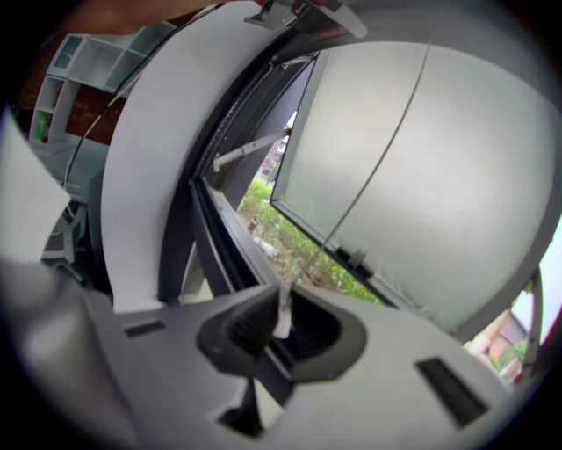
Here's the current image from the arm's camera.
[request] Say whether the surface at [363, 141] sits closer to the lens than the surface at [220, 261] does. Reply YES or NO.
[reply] NO
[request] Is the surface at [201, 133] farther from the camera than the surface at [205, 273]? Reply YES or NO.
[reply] YES
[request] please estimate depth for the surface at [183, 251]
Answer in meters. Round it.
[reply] About 0.47 meters
